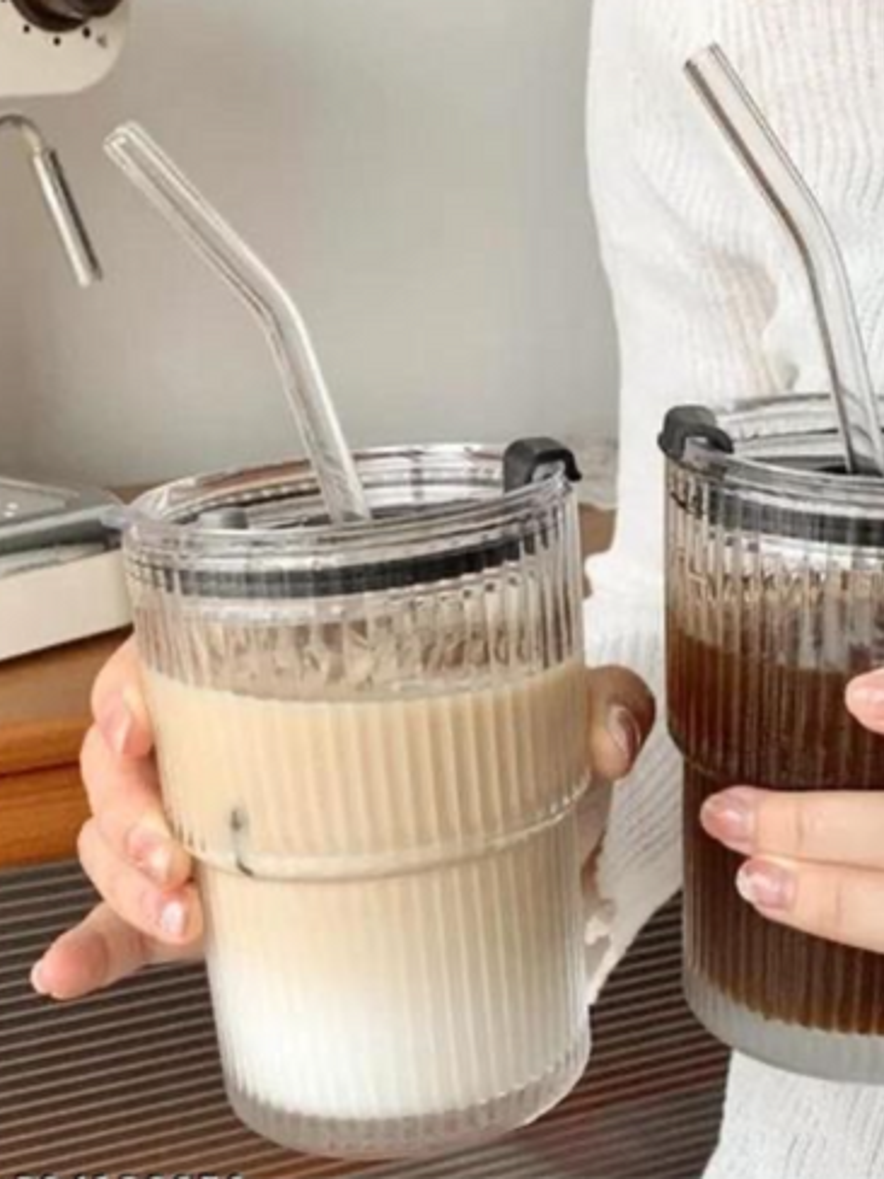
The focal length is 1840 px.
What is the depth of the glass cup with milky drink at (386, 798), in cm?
47.9
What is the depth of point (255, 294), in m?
0.476
